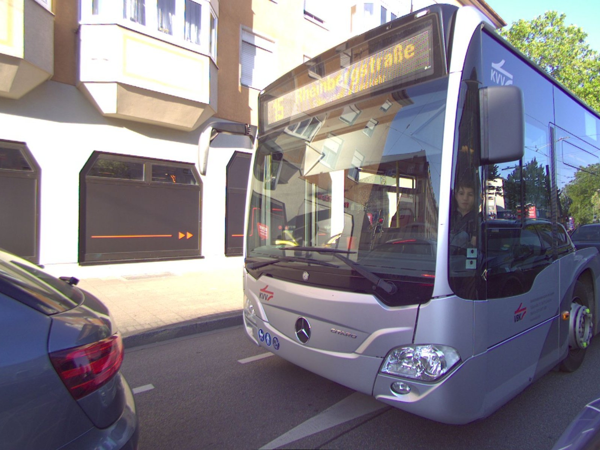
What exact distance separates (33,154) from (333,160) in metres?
7.17

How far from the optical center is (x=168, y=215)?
373 inches

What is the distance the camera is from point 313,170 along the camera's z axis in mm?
3474

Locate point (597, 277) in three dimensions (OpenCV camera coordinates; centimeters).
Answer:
(331, 56, 415)

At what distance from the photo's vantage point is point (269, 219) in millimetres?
4151

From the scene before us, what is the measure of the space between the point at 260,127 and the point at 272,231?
1.12m

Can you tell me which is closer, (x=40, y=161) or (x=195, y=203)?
(x=40, y=161)

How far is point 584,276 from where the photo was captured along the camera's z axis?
427 cm

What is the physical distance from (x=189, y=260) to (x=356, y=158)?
7681 mm

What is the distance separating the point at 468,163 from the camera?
7.69 ft

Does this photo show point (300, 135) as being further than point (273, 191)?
No

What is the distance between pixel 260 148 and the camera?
4206mm

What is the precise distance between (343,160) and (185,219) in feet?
24.2

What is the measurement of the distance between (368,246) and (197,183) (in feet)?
25.9

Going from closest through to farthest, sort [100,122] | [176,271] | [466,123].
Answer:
[466,123] < [100,122] < [176,271]

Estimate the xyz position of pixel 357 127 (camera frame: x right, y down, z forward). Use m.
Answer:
(0.48, -0.79, 3.11)

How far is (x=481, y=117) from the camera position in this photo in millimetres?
2351

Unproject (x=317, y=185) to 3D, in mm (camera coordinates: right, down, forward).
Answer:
(217, -485, 4763)

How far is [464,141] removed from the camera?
2277mm

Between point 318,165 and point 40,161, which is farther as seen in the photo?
point 40,161

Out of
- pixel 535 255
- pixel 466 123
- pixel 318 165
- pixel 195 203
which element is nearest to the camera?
pixel 466 123

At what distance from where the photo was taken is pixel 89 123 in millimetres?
8144

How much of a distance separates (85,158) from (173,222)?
245cm
